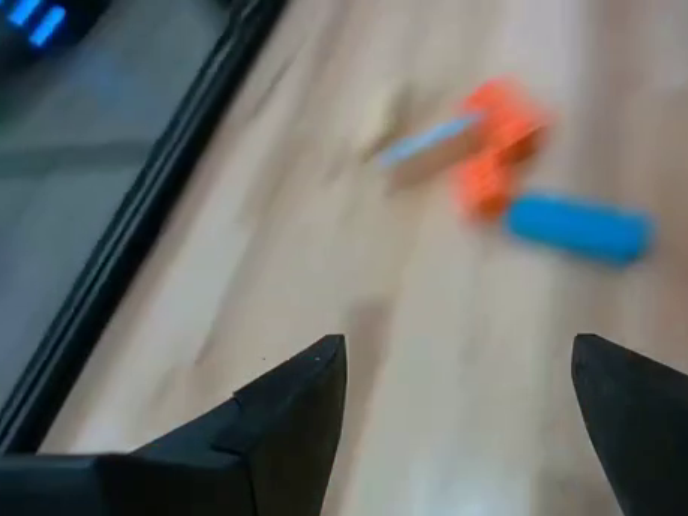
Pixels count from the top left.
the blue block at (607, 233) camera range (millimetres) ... 265
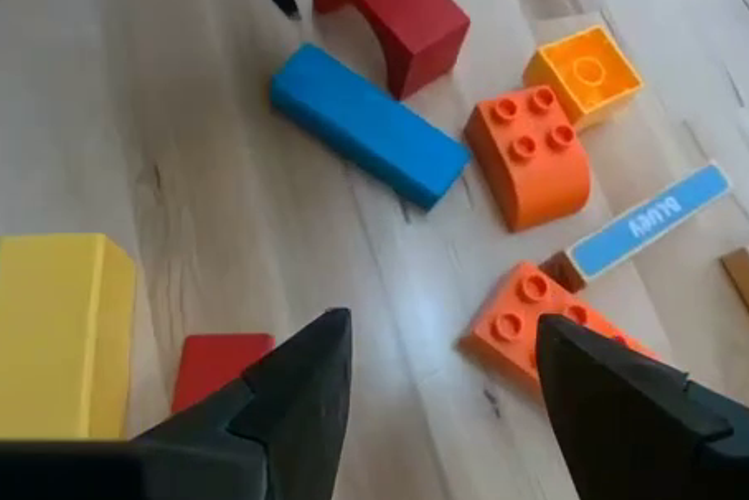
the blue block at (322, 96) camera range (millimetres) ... 195
